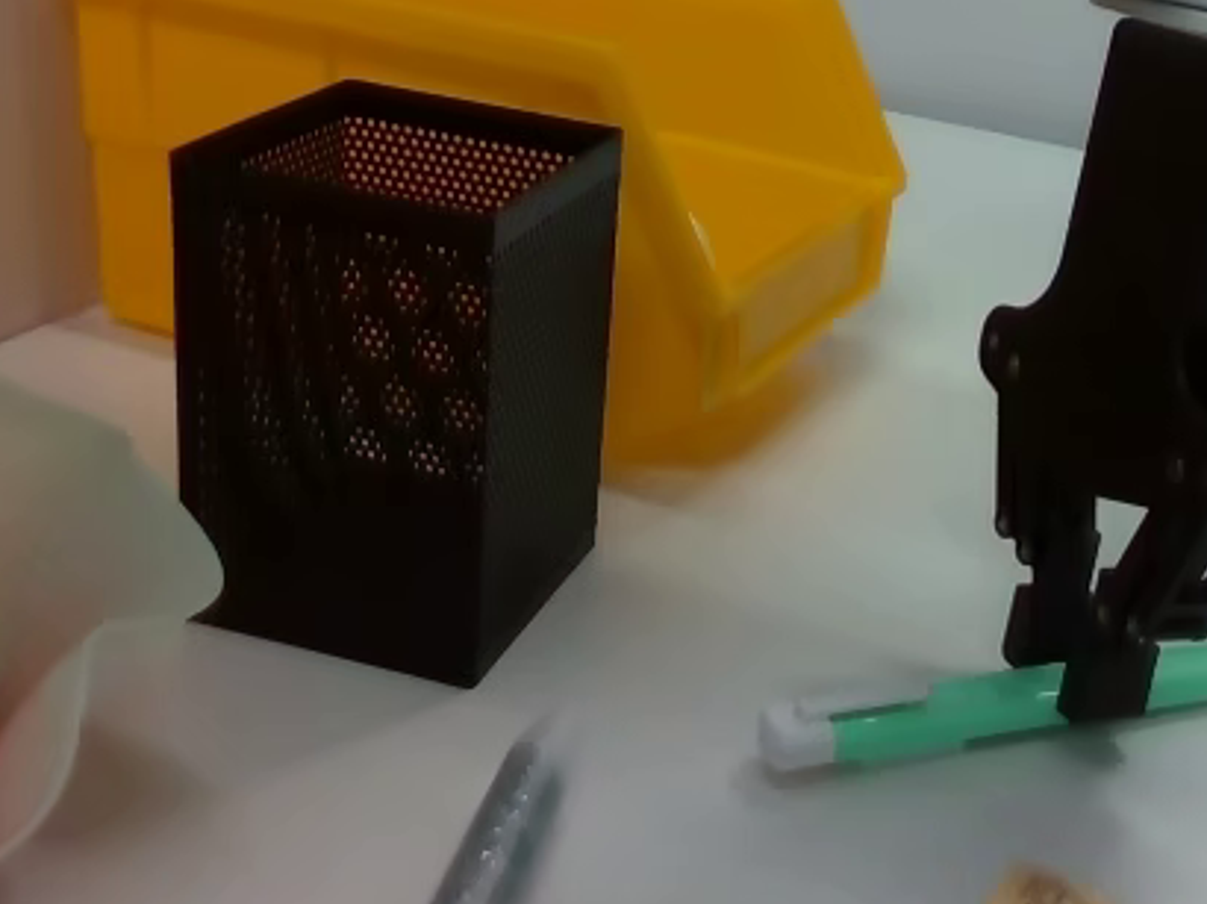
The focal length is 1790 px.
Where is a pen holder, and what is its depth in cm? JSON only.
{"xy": [393, 254], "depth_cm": 35.7}
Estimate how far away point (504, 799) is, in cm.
33.7
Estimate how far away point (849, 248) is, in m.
0.544
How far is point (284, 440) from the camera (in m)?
0.380
